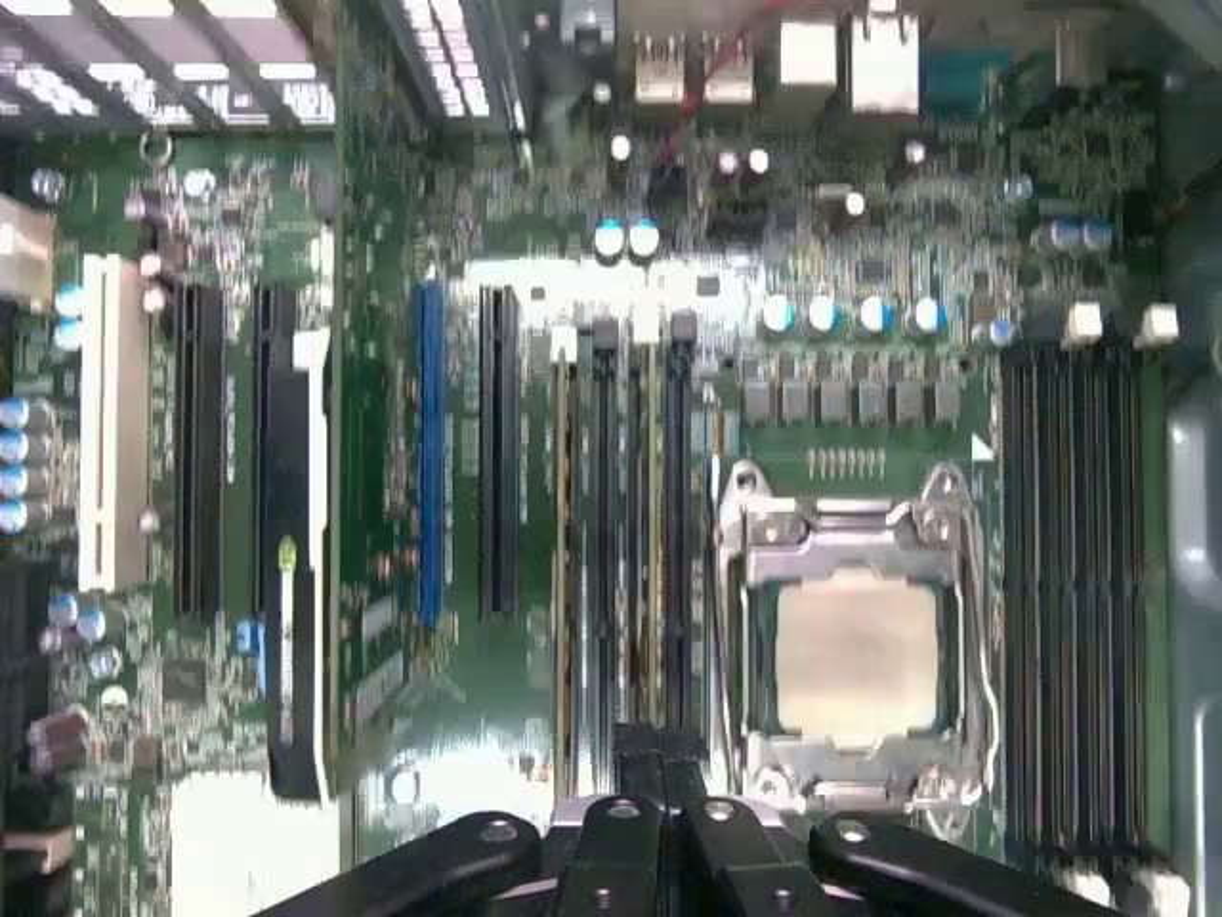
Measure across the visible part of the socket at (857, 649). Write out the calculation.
True span ≈ 7.1 cm
Endpoints: (726, 649), (984, 649)
Span in pixels = 984 - 726 = 258 px
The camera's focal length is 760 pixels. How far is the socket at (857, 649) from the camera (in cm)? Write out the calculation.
Distance from the camera = focal length · true span / span in pixels = 760 · 7.1 / 258 = 20.9 cm
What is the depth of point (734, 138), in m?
0.208
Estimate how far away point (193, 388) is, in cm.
20.3
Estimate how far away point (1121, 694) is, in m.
0.206
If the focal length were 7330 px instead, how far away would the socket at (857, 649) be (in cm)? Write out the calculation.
Distance from the camera = focal length · true span / span in pixels = 7330 · 7.1 / 258 = 201.7 cm
